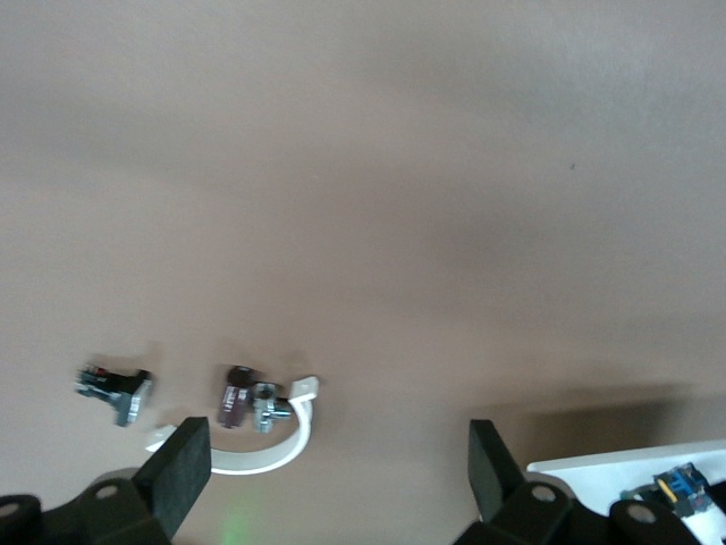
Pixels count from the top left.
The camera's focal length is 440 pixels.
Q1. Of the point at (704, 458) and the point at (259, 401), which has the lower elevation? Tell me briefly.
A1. Of the point at (704, 458) and the point at (259, 401), the point at (259, 401) is lower.

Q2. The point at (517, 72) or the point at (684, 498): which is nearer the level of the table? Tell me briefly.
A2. Of the point at (517, 72) and the point at (684, 498), the point at (517, 72) is lower.

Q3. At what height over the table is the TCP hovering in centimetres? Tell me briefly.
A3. The tool tip's height over the table is 22.8 cm.

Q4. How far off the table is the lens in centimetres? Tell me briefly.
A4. The camera is 33.6 cm above the table.

